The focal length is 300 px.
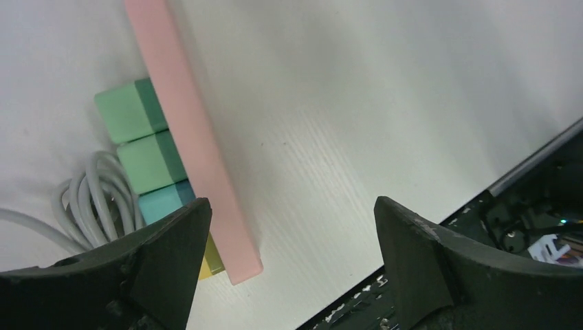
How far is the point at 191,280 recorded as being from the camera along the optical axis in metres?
0.121

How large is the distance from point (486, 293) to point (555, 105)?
37.5cm

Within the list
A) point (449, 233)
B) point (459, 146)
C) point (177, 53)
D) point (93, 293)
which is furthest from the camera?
point (459, 146)

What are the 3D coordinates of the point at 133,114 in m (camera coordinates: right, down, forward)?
(-0.122, -0.039, 0.222)

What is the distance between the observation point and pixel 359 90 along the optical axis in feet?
0.923

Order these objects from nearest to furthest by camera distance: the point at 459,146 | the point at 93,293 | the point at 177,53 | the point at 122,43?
the point at 93,293 < the point at 177,53 < the point at 122,43 < the point at 459,146

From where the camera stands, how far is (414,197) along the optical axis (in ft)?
0.999

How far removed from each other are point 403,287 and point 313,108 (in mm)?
192

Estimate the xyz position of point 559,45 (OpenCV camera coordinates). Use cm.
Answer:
(28.6, -13.2, 32.0)

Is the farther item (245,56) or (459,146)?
(459,146)

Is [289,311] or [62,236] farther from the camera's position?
[289,311]

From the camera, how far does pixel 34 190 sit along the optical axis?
0.237 m

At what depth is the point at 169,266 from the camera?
0.100 m

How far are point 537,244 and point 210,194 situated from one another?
14.64 inches

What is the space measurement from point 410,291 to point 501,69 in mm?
307

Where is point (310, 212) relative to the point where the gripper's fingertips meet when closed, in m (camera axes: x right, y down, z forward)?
(0.016, 0.026, 0.135)

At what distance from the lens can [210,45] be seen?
251 millimetres

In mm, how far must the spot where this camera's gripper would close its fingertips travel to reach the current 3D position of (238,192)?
130

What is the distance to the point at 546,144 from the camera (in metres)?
0.330

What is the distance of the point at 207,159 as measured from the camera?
21.9cm

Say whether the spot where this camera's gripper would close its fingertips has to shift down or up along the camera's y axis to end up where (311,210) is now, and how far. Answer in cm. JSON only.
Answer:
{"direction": "down", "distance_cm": 2.4}

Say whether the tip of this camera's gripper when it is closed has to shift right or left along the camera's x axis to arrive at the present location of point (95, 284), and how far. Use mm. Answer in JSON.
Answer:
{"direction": "left", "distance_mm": 41}

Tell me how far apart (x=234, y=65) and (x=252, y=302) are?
219 millimetres

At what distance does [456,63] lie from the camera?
0.298 meters

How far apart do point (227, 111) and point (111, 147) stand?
99mm

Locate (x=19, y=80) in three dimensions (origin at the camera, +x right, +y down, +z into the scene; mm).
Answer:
(-213, -66, 227)

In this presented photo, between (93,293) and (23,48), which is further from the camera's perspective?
(23,48)
